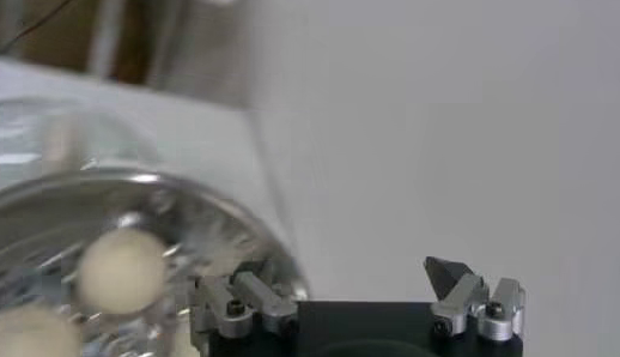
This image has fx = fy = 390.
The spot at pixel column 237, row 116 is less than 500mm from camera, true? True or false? False.
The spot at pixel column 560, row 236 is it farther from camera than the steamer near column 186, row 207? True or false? False.
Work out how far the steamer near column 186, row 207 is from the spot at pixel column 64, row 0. Approx. 158cm.
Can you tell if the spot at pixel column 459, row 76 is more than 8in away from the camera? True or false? True.
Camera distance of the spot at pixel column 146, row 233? Approx. 39cm.
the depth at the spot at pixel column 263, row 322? Approx. 15cm.
